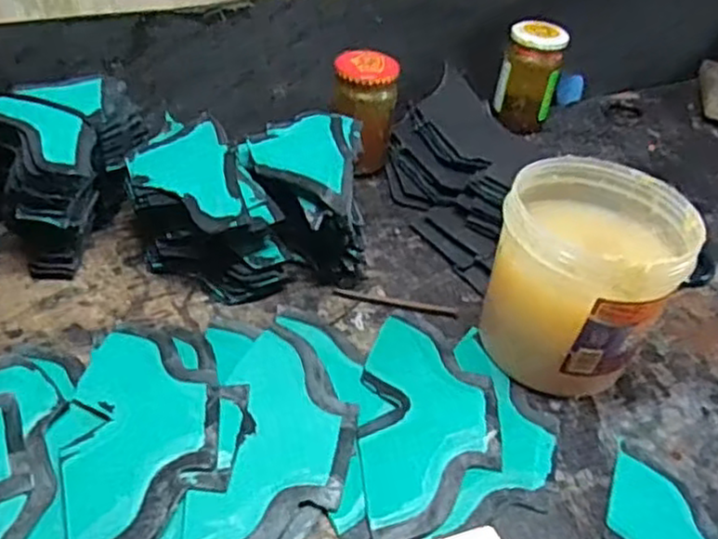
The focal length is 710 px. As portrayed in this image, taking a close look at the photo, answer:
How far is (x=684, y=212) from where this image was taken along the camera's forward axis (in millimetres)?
494

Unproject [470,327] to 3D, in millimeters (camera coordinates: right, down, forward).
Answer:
(85, 45, 555)

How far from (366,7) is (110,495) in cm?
52.5

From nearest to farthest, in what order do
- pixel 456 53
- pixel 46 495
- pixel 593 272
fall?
pixel 46 495 < pixel 593 272 < pixel 456 53

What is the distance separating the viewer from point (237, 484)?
1.362 feet

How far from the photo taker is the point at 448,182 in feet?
2.19

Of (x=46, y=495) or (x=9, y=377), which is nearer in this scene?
(x=46, y=495)

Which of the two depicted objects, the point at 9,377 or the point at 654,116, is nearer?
the point at 9,377

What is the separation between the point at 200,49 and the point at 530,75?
361mm

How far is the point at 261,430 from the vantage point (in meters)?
0.45

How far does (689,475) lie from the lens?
47.4cm

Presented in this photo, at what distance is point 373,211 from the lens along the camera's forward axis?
26.51 inches

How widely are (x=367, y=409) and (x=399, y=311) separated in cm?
10.9

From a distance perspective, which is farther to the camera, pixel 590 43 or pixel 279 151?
pixel 590 43

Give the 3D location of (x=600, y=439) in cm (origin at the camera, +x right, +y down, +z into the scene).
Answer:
(16.2, 11.4, 49.1)

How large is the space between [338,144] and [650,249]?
0.24 metres

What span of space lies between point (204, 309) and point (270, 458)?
153mm

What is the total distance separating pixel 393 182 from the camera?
0.70 m

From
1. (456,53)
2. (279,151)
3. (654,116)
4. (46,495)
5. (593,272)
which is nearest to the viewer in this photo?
(46,495)

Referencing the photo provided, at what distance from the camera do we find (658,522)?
0.44m

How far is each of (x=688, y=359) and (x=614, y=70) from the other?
1.674 ft

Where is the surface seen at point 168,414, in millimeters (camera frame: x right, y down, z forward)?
(-120, 91, 443)

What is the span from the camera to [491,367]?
1.724 feet
